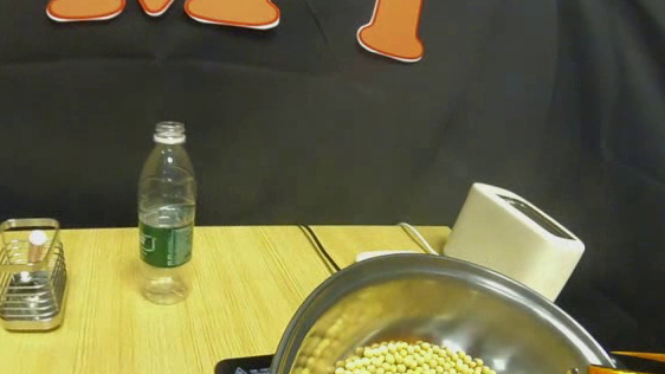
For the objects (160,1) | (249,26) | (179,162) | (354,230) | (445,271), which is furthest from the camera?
(354,230)

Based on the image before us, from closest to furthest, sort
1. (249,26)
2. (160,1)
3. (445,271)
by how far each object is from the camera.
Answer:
(445,271)
(160,1)
(249,26)

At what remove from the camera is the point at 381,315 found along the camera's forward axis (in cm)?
24.1

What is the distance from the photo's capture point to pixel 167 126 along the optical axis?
1.195 feet

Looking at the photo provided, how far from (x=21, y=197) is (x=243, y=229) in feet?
1.394

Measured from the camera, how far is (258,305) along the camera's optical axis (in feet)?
1.453

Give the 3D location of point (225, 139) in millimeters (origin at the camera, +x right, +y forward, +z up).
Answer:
(-185, 653, 100)

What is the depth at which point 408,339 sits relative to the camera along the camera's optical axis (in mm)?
256

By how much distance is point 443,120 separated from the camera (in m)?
0.826

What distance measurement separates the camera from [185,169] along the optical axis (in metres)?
0.382

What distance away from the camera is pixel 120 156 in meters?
0.582

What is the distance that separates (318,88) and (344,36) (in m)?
0.128

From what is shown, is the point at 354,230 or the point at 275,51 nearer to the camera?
the point at 275,51

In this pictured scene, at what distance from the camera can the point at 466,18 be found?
0.735 m

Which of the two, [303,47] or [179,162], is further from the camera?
[303,47]

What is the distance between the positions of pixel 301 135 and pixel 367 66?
204 mm

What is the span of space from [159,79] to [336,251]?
0.440m

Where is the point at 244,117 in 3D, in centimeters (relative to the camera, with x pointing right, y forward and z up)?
(-14.8, 65.1, 14.2)

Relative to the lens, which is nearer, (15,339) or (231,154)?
(15,339)

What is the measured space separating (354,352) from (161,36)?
583 millimetres

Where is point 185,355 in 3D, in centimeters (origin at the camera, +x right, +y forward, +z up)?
(-14.6, 33.2, -19.8)

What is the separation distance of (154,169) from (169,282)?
15.4cm

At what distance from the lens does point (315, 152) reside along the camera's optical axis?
29.03 inches
